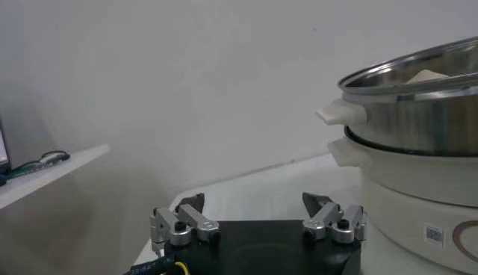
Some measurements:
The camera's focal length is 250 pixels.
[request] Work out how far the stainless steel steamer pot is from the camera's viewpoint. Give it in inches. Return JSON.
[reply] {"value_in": 10.5}
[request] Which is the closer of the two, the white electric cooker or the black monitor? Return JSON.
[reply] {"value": "white electric cooker"}
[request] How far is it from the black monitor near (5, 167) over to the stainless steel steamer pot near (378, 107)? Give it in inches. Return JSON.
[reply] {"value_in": 32.8}
